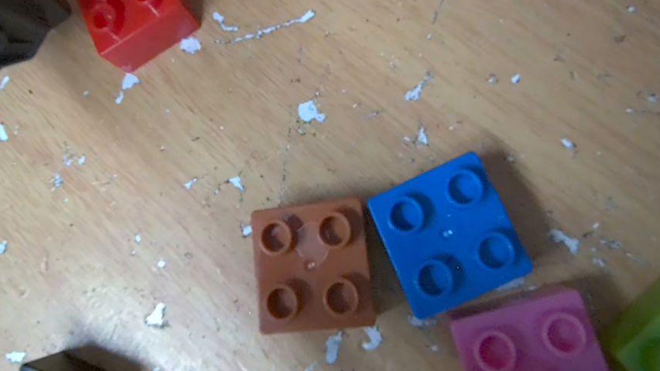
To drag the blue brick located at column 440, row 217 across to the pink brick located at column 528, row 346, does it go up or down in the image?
down
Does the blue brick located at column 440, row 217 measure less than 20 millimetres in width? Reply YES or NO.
NO.
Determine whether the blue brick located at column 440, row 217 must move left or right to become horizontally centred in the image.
left
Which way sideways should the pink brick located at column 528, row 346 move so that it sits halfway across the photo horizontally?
left
